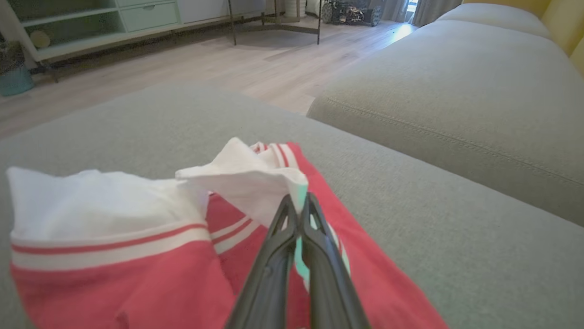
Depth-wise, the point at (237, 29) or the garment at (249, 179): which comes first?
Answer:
Going with the garment at (249, 179).
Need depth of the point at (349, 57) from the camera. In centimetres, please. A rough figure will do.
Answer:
I'd say 184 cm.
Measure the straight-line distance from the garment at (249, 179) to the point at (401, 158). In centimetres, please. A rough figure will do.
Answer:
I get 20 cm.
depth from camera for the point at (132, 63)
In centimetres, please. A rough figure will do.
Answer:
It's roughly 173 cm from the lens.
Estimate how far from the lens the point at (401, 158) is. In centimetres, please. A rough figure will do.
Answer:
Depth: 26 cm.
